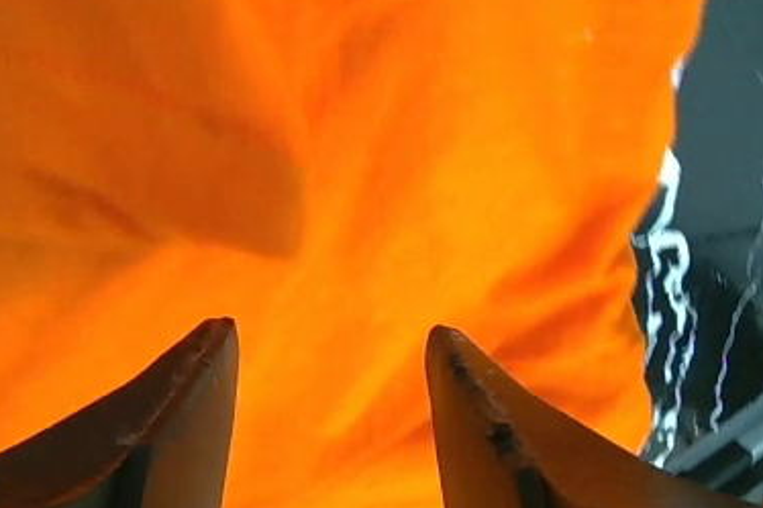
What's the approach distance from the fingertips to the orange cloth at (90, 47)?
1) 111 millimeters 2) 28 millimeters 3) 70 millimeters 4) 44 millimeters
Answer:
2
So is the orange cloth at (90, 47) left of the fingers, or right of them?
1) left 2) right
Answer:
1
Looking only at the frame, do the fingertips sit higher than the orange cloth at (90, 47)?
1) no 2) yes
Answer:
1
